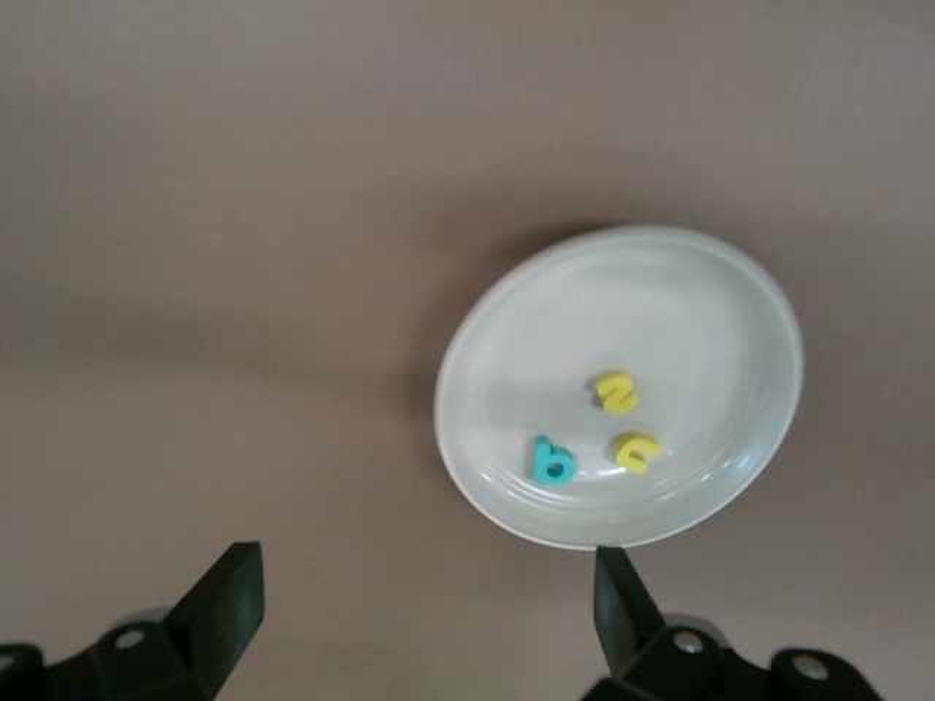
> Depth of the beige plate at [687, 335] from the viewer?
The depth of the beige plate at [687, 335] is 30.9cm.
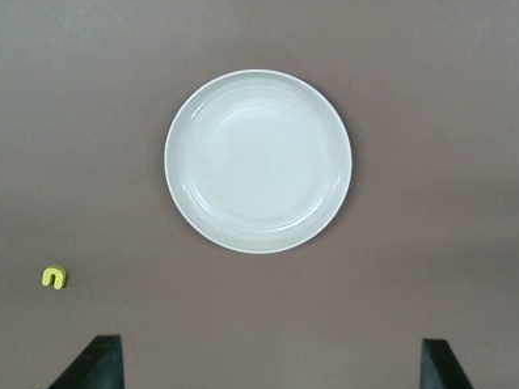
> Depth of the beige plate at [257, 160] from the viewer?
The depth of the beige plate at [257, 160] is 55.5cm.
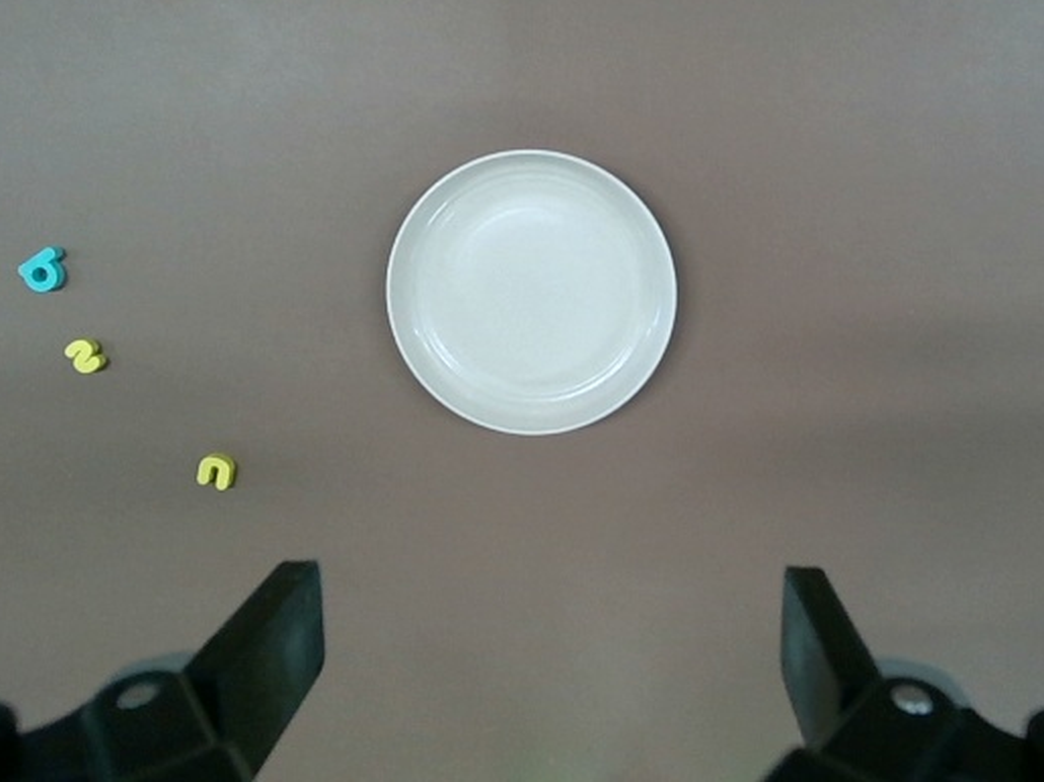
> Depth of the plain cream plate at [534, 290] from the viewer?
The depth of the plain cream plate at [534, 290] is 55.5cm.
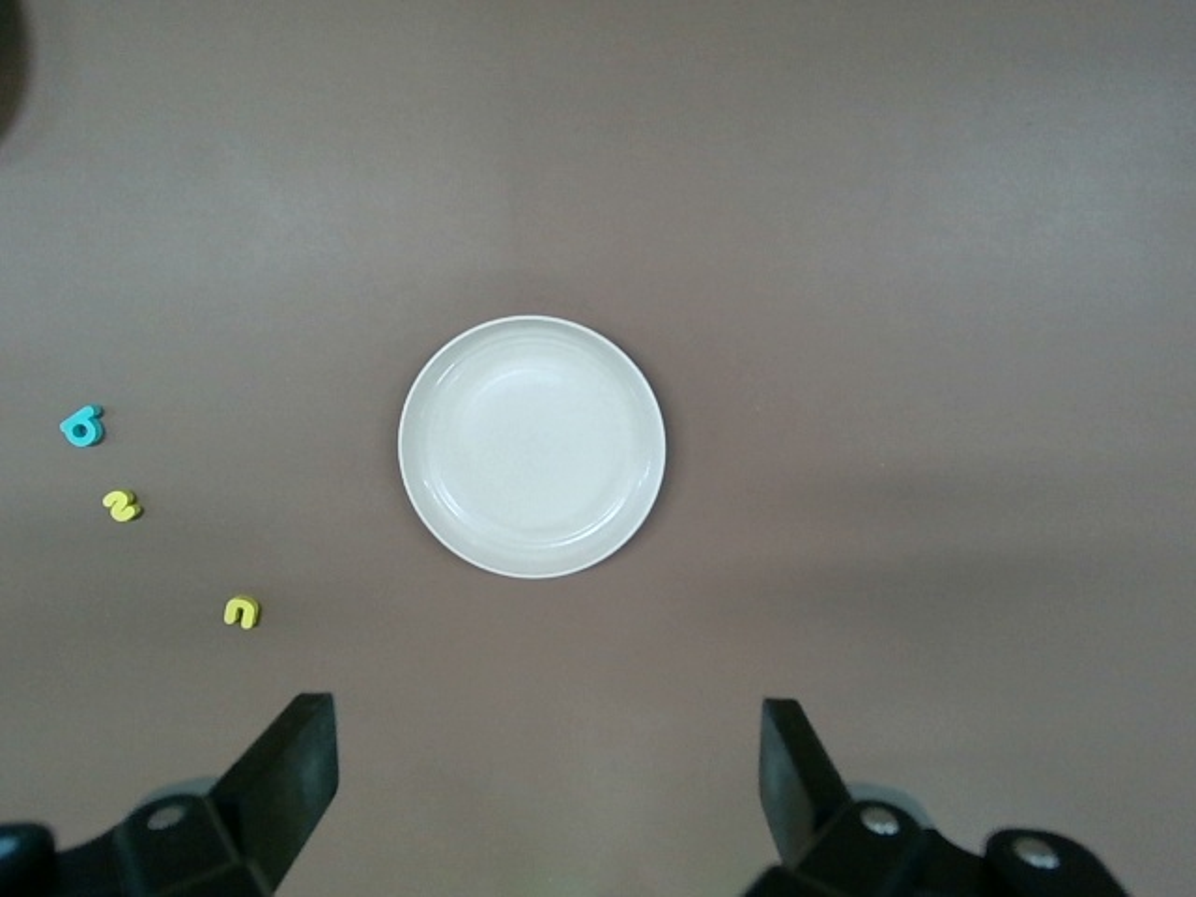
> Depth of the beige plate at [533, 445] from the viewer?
The depth of the beige plate at [533, 445] is 55.6cm.
